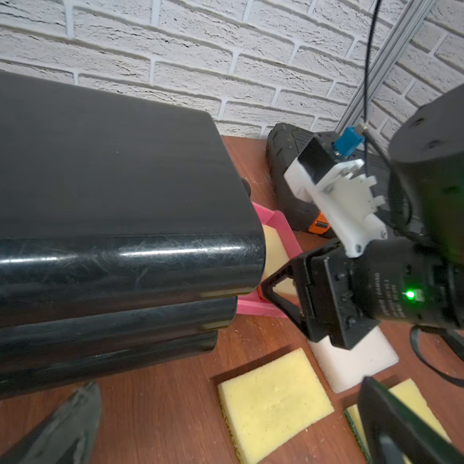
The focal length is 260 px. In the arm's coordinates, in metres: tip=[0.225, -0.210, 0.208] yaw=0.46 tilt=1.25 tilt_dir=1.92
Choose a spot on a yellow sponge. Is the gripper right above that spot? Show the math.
Yellow sponge: pixel (275, 400)
Spot straight below the gripper: (160, 456)
Error right in the picture ≈ 0.111 m
Error up in the picture ≈ 0.046 m
Picture right, in the arm's axes = (cos(yaw), sin(yaw)) = (cos(0.46), sin(0.46)) = (0.896, 0.444)
Picture up, in the arm's axes = (-sin(yaw), cos(yaw)) = (-0.444, 0.896)
Move = error right × picture right + error up × picture up = 0.111 × (0.896, 0.444) + 0.046 × (-0.444, 0.896) = (0.079, 0.090) m
Target = tip + move = (0.225, -0.210) + (0.079, 0.090) = (0.304, -0.120) m
Distance to move = √(0.079² + 0.090²) = 0.120 m
Lined up (within 0.02 m)? 0.120 ≥ 0.02, so no
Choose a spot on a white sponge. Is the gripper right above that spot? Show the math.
White sponge: pixel (347, 366)
Spot straight below the gripper: (160, 456)
Error right in the picture ≈ 0.210 m
Error up in the picture ≈ 0.087 m
Picture right, in the arm's axes = (cos(yaw), sin(yaw)) = (cos(0.46), sin(0.46)) = (0.896, 0.444)
Picture up, in the arm's axes = (-sin(yaw), cos(yaw)) = (-0.444, 0.896)
Move = error right × picture right + error up × picture up = 0.210 × (0.896, 0.444) + 0.087 × (-0.444, 0.896) = (0.150, 0.171) m
Target = tip + move = (0.225, -0.210) + (0.150, 0.171) = (0.375, -0.039) m
Distance to move = √(0.150² + 0.171²) = 0.227 m
Lined up (within 0.02 m)? 0.227 ≥ 0.02, so no
